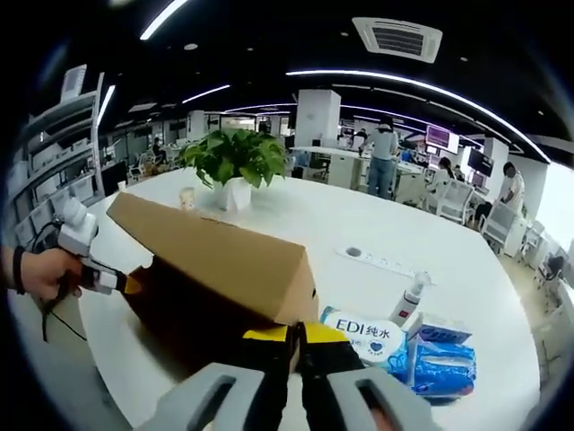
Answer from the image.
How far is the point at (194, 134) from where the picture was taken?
Roughly 524 centimetres from the viewpoint.
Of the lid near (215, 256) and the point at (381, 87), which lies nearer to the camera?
The lid near (215, 256), by the look of it.
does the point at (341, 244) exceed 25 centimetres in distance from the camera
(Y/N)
Y
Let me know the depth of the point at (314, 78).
377 centimetres.
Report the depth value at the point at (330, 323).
It's roughly 23 centimetres from the lens.
